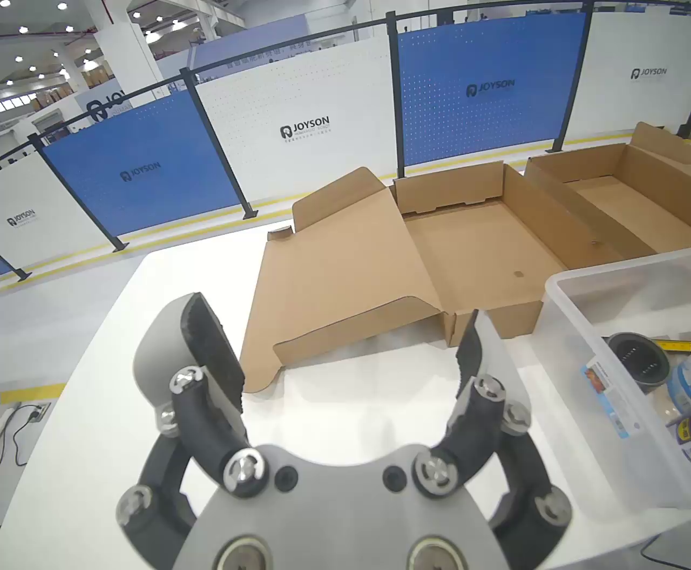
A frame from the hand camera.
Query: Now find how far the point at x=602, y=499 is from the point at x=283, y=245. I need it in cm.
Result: 53.9
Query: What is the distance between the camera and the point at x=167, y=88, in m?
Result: 1.862
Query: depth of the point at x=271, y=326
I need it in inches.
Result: 14.5
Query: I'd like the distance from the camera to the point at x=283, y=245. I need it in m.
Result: 0.513
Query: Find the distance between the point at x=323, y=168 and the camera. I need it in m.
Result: 2.328
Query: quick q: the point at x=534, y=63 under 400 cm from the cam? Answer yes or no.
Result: yes
